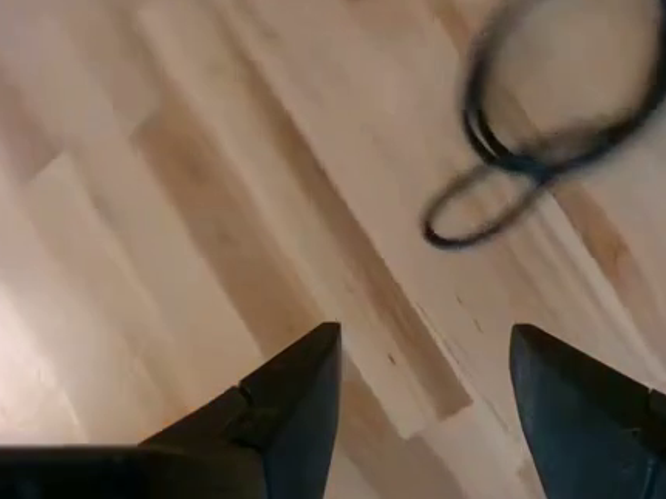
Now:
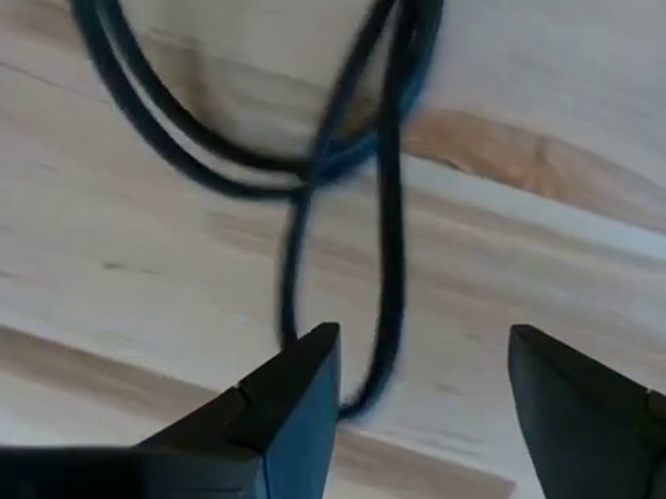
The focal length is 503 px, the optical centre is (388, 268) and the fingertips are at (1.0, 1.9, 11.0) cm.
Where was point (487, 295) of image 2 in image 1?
[535, 294]
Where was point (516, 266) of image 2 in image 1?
[563, 294]
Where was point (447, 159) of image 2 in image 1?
[574, 221]
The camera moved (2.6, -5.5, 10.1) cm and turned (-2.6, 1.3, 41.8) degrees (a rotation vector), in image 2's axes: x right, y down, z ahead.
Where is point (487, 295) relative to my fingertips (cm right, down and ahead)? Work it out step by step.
Match in image 1: (535, 294)
Lens distortion: small
With the camera's turn undone = (535, 294) rotated by (2.6, -1.3, -41.8) degrees = (496, 173)
Shift in y = 173 - 295 = -122 px
Pixels from centre = 173 - 268 = -95 px
Depth = (focal length * move down - pixels from centre * move ahead) / shift = (503 * (-5.5) - (-95) * 10.1) / (-122) = (-2766.5 - (-959.5)) / (-122) = -1807 / (-122) = 14.8 cm
Right of the camera = (x - centre x) * depth / focal length = (487 - 388) * 14.8 / 503 = 2.9 cm
Down from the camera = (y - centre y) * depth / focal length = (295 - 268) * 14.8 / 503 = 0.8 cm
Offset = (right, down, depth) - fingertips = (2.9, 0.8, 14.8) - (1.0, 1.9, 11.0) = (1.9, -1.1, 3.8) cm
Between the fingers? no
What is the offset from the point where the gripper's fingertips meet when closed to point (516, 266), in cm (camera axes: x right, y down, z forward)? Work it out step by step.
Match in image 1: (563, 294)
Lens distortion: small
With the camera's turn undone = (563, 294) rotated by (2.6, -1.3, -41.8) degrees = (517, 154)
Shift in y = 154 - 266 = -112 px
Pixels from centre = 154 - 268 = -114 px
Depth = (focal length * move down - pixels from centre * move ahead) / shift = (503 * (-5.5) - (-114) * 10.1) / (-112) = (-2766.5 - (-1151.4)) / (-112) = -1615.1 / (-112) = 14.4 cm
Right of the camera = (x - centre x) * depth / focal length = (516 - 388) * 14.4 / 503 = 3.7 cm
Down from the camera = (y - centre y) * depth / focal length = (266 - 268) * 14.4 / 503 = -0.1 cm
Offset = (right, down, depth) - fingertips = (3.7, -0.1, 14.4) - (1.0, 1.9, 11.0) = (2.7, -2.0, 3.4) cm
Between the fingers? no
